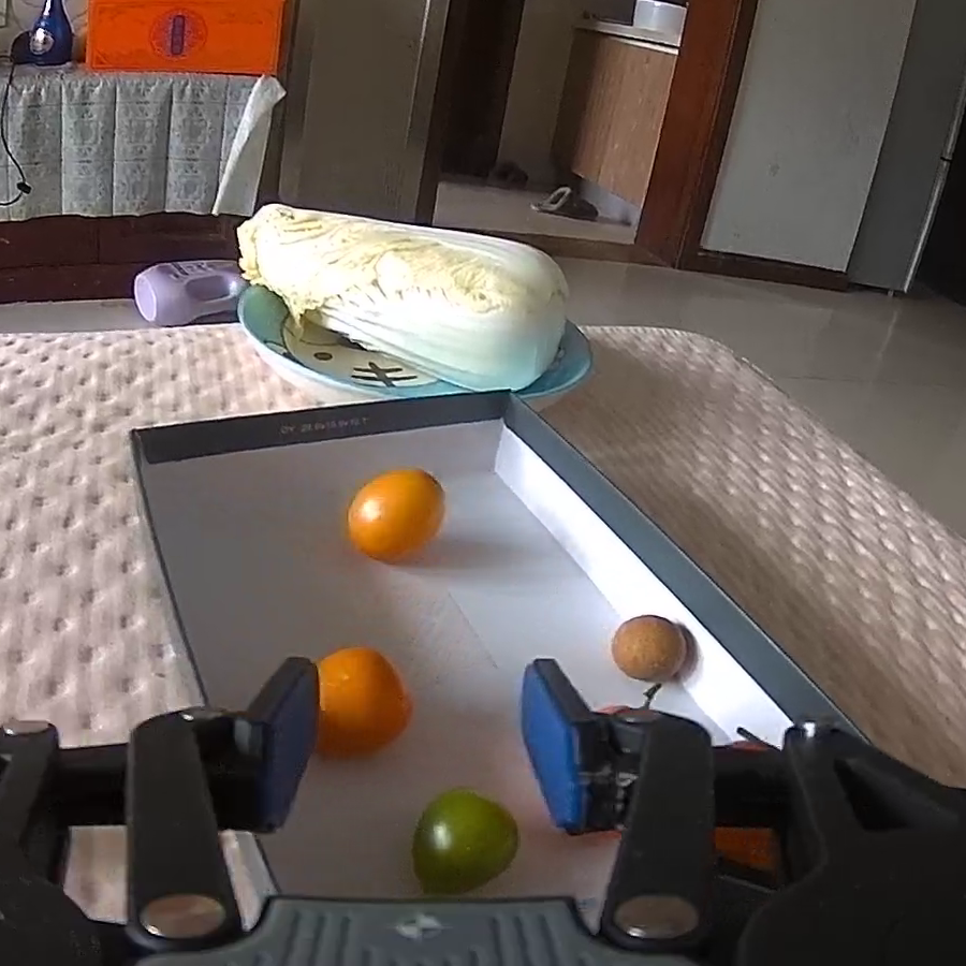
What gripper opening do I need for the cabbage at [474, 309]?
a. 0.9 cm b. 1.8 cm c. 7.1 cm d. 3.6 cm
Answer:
c.
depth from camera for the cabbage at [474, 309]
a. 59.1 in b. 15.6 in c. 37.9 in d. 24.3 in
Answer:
b.
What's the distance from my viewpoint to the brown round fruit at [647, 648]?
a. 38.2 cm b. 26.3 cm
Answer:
b.
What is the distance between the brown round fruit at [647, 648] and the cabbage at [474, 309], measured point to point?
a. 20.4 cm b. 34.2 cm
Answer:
a.
